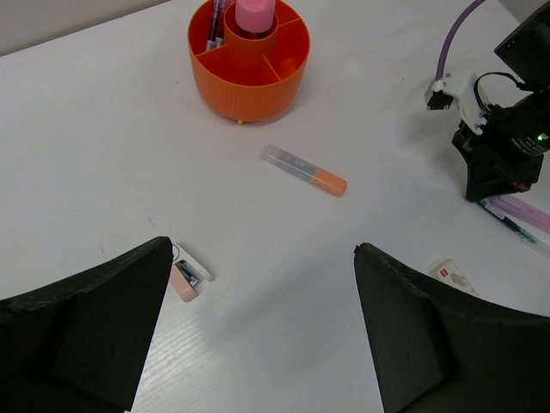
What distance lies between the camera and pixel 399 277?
3.89 inches

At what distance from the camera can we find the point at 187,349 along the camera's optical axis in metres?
0.373

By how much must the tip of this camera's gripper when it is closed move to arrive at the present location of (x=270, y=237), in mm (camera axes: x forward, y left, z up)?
(277, 0, -18)

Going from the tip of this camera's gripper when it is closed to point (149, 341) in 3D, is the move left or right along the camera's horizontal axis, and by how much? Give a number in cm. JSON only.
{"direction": "left", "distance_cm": 4.1}

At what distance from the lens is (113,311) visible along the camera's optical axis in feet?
0.321

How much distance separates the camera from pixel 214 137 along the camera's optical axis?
0.462 m

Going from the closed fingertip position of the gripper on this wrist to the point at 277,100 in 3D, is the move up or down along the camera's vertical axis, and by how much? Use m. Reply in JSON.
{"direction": "up", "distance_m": 0.154}

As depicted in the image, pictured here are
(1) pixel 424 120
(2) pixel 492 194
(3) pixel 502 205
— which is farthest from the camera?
(1) pixel 424 120

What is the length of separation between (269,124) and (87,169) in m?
0.247

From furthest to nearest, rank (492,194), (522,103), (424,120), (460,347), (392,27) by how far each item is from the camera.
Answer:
(392,27) > (424,120) > (492,194) > (522,103) > (460,347)

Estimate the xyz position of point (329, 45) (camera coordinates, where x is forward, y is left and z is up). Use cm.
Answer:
(54.2, -8.8, 26.5)

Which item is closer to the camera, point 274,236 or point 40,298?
point 40,298

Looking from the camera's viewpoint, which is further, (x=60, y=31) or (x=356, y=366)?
(x=60, y=31)

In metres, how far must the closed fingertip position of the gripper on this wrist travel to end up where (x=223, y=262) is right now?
0.270

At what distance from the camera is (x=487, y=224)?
472 millimetres

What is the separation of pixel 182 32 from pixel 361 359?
1.713 ft

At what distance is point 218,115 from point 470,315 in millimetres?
450

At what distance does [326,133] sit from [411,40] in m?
0.252

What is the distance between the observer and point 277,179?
453 millimetres

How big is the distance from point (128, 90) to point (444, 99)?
41.0cm

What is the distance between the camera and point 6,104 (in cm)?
43.9

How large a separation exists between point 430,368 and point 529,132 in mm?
372

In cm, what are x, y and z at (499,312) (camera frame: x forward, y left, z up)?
(7.1, -4.7, -2.2)

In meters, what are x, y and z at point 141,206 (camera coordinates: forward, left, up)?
(0.418, 0.166, 0.004)

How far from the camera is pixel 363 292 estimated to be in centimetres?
13.4

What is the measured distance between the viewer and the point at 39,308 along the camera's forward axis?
2.80 inches

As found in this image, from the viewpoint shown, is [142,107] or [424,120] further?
[424,120]
